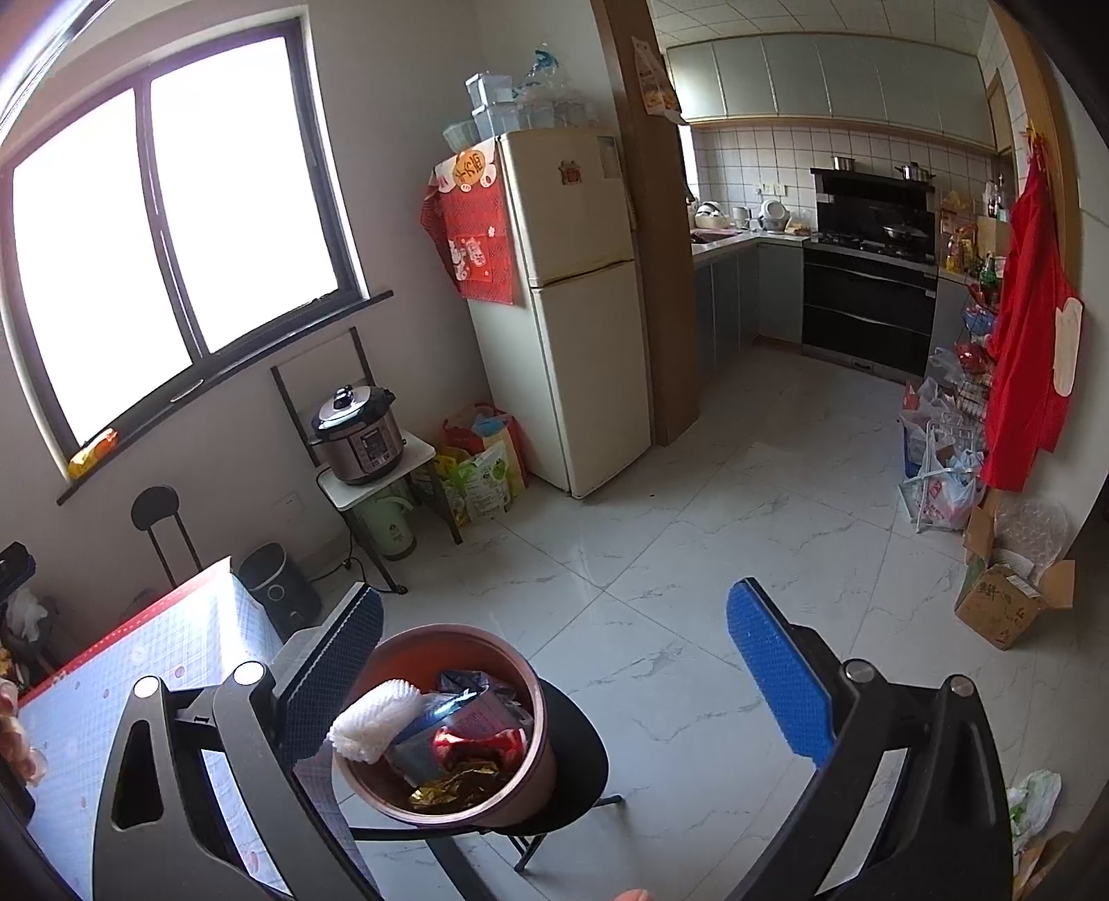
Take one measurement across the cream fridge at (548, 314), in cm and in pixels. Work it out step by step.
True size ~ 63.8 cm
Edge pixels: (474, 324), (640, 302)
Size in the image = sqrt((640 - 474)**2 + (324 - 302)**2) = 167 px
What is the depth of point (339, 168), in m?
1.152
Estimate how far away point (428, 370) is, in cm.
171.7
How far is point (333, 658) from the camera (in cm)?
8.3
